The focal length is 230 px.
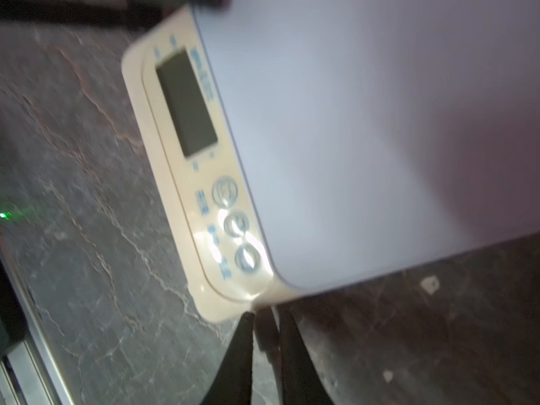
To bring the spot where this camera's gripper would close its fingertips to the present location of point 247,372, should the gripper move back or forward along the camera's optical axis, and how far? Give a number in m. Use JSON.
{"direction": "back", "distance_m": 0.026}

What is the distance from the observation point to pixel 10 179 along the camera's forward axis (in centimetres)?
15.9

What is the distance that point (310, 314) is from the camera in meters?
0.113

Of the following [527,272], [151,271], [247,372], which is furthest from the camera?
[151,271]

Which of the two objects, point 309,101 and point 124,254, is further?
point 124,254

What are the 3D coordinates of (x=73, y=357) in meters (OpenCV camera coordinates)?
(-0.131, 0.096, 0.147)

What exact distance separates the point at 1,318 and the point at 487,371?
10.89 inches

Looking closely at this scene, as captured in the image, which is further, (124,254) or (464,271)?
(124,254)

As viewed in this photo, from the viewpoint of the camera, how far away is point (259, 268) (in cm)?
9.6

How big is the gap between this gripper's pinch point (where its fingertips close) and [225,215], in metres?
0.047

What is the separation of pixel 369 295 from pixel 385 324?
0.013m

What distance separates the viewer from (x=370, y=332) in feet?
0.352

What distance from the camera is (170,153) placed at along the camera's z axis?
0.346 ft

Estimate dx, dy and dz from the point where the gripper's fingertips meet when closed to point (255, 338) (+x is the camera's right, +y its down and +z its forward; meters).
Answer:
(-0.005, 0.017, 0.023)

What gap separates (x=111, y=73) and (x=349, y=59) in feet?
0.464

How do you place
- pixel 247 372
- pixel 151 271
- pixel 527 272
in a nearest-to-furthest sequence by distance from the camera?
1. pixel 247 372
2. pixel 527 272
3. pixel 151 271

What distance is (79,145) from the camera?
145mm

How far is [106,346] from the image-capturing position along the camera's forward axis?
14.1cm

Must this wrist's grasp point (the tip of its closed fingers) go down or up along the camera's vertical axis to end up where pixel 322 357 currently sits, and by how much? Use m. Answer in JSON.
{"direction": "down", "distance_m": 0.021}

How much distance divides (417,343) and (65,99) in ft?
0.789

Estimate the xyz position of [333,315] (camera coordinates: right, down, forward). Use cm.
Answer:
(3.0, 5.0, 11.1)

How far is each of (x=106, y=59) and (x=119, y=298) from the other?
140 millimetres

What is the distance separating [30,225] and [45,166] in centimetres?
4.1

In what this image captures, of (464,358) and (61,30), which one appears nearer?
(464,358)

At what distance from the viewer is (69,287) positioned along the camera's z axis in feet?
0.484

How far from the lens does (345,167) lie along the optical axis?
87 millimetres

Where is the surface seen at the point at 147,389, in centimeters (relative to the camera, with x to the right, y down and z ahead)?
(-7.3, 10.4, 13.4)
